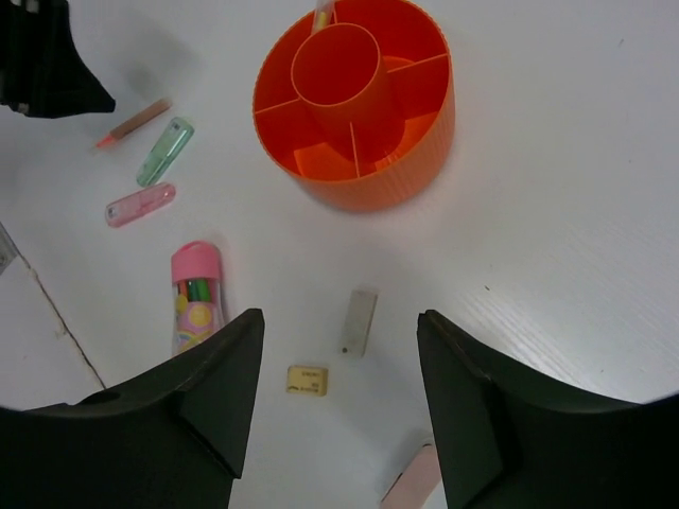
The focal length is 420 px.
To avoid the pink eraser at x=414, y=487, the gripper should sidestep left.
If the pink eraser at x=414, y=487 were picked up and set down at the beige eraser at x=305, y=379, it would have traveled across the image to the left.
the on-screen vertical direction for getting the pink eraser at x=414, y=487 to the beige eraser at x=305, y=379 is up
